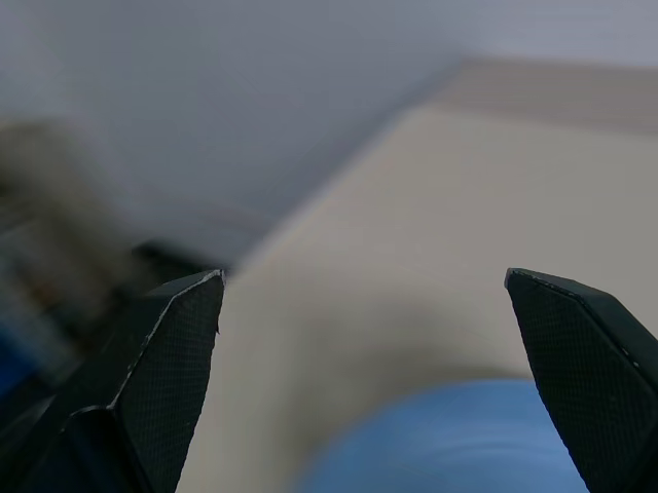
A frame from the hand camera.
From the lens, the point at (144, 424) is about 6.1cm away.
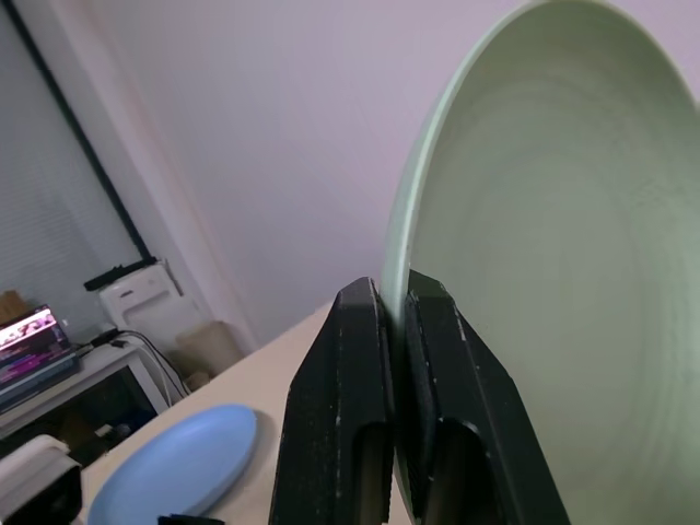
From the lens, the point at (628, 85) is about 15.2cm away.
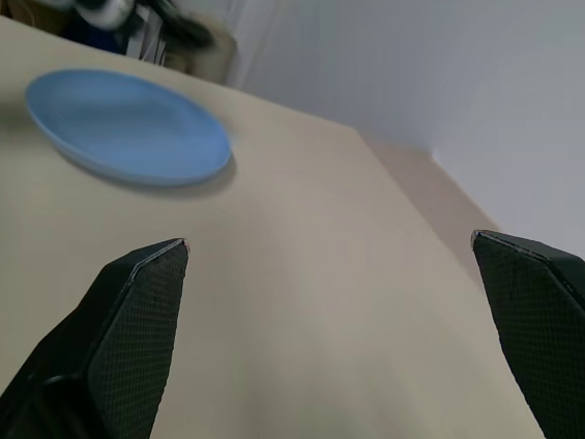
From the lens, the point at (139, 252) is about 8.2cm away.
